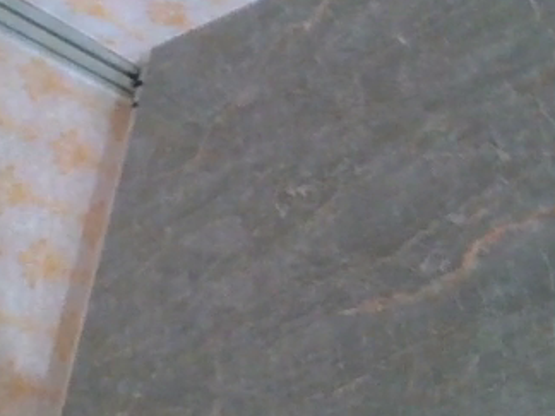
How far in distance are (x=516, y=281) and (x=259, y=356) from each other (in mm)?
207

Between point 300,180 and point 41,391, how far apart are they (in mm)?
430

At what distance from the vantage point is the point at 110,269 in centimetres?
71.2

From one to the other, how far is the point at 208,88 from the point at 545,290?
421mm

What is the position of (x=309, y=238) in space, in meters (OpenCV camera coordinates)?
(0.024, 0.024, 0.519)

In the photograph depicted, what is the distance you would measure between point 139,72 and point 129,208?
218mm

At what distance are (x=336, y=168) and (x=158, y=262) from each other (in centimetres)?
22.3

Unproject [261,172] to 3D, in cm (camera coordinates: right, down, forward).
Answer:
(-1.5, -3.1, 58.6)

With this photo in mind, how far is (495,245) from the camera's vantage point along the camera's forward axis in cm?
40.8

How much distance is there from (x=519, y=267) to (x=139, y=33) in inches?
21.60

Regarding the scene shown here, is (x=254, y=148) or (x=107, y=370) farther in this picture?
(x=107, y=370)

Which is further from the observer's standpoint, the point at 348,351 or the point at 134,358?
the point at 134,358

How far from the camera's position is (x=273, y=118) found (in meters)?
0.60

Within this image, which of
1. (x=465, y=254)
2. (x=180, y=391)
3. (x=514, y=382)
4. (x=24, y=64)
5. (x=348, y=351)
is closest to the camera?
(x=514, y=382)

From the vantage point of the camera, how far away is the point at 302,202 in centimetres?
53.8

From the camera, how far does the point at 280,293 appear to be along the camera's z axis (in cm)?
52.1

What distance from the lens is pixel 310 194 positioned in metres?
0.54

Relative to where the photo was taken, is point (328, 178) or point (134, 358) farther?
point (134, 358)

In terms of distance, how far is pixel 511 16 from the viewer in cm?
45.9

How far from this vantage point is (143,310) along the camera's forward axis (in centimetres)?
64.1

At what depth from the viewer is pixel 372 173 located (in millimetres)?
497

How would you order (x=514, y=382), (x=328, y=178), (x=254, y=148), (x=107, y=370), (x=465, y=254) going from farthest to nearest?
1. (x=107, y=370)
2. (x=254, y=148)
3. (x=328, y=178)
4. (x=465, y=254)
5. (x=514, y=382)

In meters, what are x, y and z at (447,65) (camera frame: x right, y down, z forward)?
(0.120, -0.100, 0.482)
